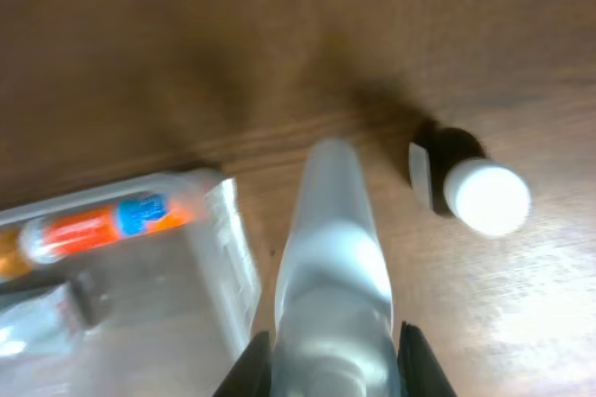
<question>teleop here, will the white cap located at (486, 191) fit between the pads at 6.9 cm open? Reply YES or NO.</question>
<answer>YES</answer>
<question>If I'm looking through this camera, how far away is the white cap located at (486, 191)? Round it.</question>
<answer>Estimated at 17 cm.</answer>
